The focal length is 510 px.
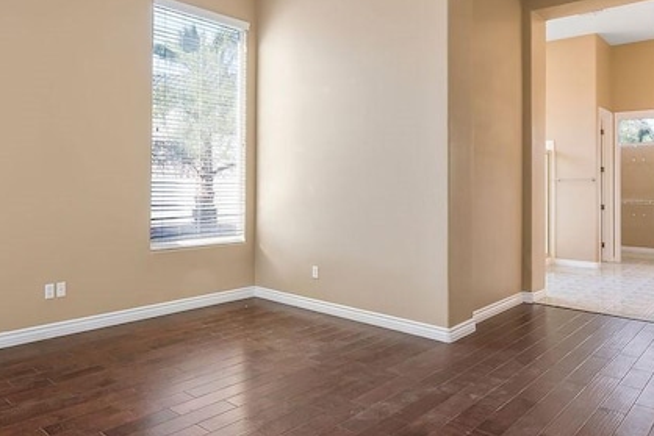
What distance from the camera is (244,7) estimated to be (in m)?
5.19

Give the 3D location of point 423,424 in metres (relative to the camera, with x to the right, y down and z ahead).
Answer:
(0.47, 1.05, 2.70)

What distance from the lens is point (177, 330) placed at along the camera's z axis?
4110 millimetres

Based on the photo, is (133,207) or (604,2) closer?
(133,207)

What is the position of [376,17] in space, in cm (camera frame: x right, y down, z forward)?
(41, -175, 443)

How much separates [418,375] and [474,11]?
328cm

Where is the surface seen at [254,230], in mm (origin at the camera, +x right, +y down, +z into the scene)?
(-805, 133, 5447)

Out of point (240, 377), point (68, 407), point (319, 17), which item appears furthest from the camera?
point (319, 17)

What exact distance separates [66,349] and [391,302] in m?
2.62

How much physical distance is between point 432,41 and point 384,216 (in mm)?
1481

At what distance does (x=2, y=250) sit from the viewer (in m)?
3.41

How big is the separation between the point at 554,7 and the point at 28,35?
496cm

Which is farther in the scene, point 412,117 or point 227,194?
point 227,194

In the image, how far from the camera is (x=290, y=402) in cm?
287

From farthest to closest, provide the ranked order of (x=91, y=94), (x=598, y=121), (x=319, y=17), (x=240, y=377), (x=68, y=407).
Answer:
1. (x=598, y=121)
2. (x=319, y=17)
3. (x=91, y=94)
4. (x=240, y=377)
5. (x=68, y=407)

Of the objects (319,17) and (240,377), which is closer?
(240,377)

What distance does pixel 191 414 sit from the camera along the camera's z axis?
264cm

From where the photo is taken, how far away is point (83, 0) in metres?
3.79

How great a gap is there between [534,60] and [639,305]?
8.83 feet

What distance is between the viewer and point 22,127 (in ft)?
11.4

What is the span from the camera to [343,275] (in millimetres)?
4771

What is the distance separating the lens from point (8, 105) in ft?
11.1

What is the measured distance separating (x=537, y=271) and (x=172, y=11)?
15.0ft
